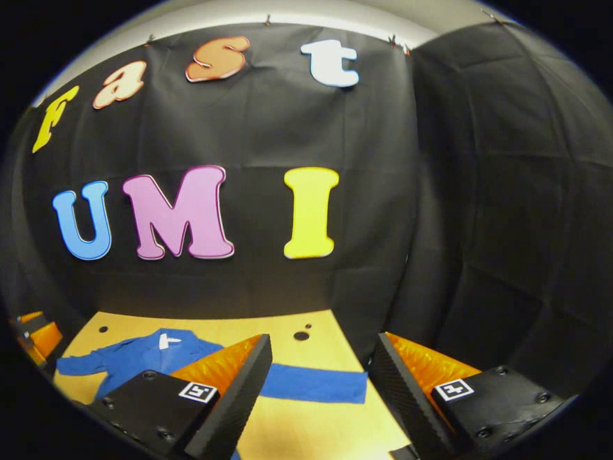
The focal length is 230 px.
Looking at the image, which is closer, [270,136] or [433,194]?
[270,136]

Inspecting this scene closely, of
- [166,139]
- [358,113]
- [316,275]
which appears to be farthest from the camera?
[316,275]

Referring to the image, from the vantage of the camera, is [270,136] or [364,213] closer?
[270,136]

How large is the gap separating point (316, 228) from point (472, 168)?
0.525 metres

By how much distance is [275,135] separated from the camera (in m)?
0.579

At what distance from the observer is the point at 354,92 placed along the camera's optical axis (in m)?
0.583

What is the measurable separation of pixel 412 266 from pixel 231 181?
2.302 feet

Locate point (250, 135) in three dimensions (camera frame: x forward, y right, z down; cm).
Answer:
(56.5, -15.9, -30.1)

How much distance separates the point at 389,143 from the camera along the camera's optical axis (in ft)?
2.125

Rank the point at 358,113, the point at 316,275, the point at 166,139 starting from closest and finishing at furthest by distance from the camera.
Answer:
1. the point at 166,139
2. the point at 358,113
3. the point at 316,275

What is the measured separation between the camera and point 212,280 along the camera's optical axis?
695mm

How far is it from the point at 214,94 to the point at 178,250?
55.3 cm

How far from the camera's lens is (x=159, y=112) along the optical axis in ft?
1.548

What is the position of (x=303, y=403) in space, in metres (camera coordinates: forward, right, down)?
(0.384, -0.015, 0.467)

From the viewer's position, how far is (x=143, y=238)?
23.52 inches

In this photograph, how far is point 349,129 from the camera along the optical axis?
61.6 centimetres

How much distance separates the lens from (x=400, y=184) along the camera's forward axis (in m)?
0.694

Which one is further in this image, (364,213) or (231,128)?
(364,213)

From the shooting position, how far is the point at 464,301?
1.778 feet

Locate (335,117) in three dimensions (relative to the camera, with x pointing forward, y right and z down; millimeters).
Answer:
(598, 83, -387)

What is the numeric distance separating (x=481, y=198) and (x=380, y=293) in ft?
1.874

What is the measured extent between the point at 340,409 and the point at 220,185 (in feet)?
2.396

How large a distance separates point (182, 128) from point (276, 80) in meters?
0.314
